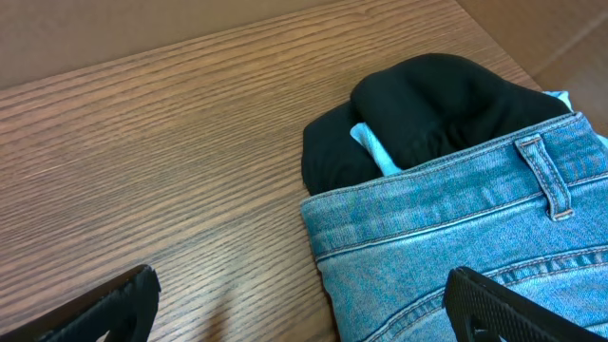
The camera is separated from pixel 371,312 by 6.5 inches.
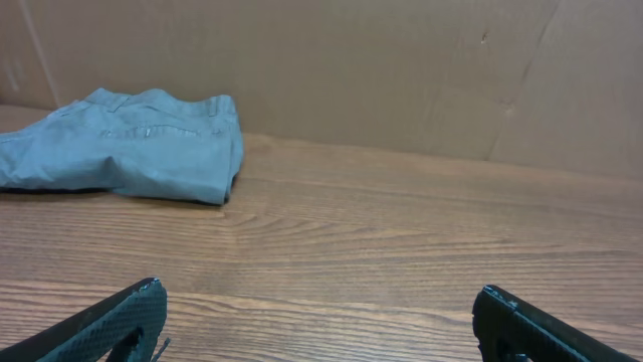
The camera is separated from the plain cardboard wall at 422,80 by 22.0 inches.
